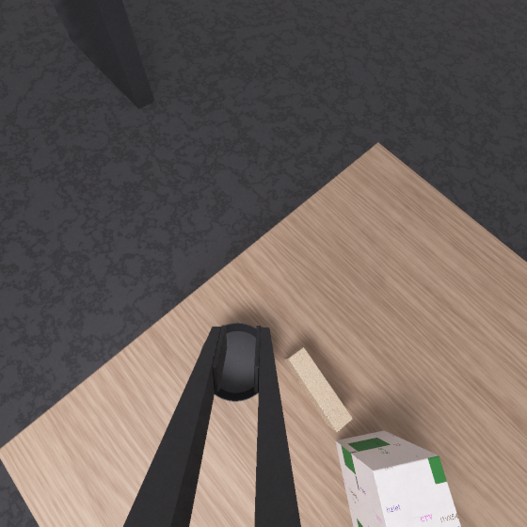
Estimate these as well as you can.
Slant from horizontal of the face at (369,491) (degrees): 90
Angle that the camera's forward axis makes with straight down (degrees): 21
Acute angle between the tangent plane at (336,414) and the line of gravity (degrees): 90
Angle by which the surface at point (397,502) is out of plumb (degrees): 90
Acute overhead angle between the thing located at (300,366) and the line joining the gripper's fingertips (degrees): 55
